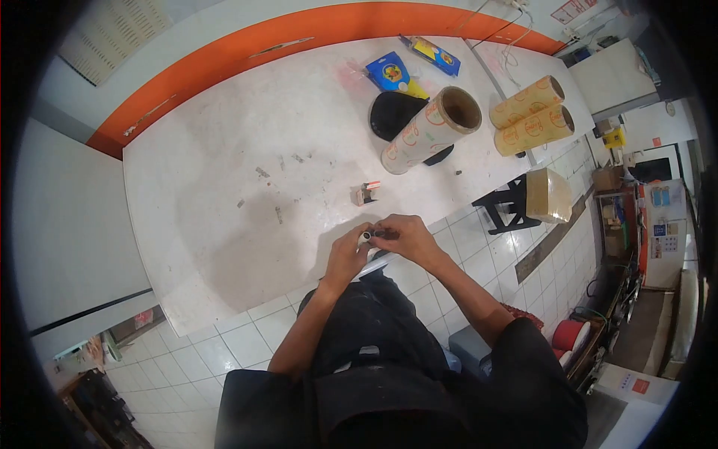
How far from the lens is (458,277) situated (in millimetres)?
387

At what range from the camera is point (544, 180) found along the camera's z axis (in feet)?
3.199

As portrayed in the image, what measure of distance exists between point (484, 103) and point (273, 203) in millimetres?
813

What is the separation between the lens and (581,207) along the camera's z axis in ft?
6.034

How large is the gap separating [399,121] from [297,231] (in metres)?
0.417

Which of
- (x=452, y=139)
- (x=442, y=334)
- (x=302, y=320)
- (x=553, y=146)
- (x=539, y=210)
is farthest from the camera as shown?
(x=553, y=146)

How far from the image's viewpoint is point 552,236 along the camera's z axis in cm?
172.1

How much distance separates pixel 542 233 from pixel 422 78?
190.2 centimetres

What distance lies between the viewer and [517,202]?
4.682 ft

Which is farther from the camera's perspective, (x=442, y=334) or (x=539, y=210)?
(x=442, y=334)

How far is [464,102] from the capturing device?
335 mm

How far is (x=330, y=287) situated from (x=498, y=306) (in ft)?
1.059

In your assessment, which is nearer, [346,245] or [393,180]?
[346,245]

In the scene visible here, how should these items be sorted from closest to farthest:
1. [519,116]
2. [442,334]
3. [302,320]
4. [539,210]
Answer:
[302,320] → [519,116] → [539,210] → [442,334]

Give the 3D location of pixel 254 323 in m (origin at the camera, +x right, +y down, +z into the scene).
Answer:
(-0.717, 0.639, 1.266)

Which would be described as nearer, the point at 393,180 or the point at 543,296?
the point at 393,180

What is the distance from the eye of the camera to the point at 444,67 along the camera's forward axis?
2.122 feet

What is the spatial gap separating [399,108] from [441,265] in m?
0.463

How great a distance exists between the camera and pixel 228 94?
1.644ft

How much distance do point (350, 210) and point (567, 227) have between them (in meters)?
2.555

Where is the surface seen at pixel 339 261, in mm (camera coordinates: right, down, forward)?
(-47, 69, 426)

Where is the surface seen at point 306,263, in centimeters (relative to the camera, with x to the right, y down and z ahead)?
(-14.8, 9.8, 56.1)

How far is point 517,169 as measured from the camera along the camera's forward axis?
72.4cm
